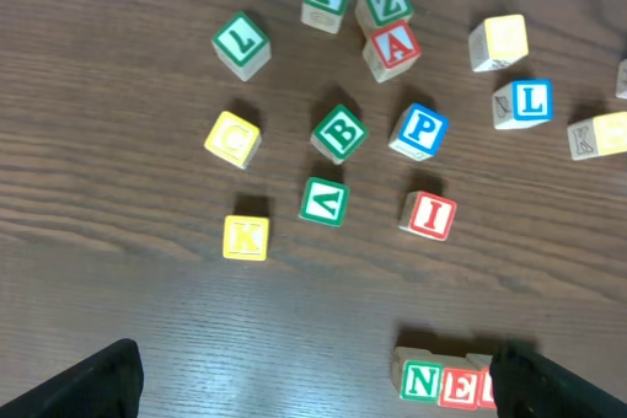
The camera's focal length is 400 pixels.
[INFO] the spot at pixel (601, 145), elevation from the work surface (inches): 1.2
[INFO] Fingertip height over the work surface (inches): 8.7
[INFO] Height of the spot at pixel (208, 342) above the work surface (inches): 0.0
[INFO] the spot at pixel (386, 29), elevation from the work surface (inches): 1.2
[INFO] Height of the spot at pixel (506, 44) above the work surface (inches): 1.2
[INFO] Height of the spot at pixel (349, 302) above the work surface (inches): 0.0
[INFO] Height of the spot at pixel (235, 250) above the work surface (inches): 1.2
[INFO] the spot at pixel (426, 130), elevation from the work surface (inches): 1.2
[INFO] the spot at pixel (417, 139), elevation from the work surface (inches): 1.2
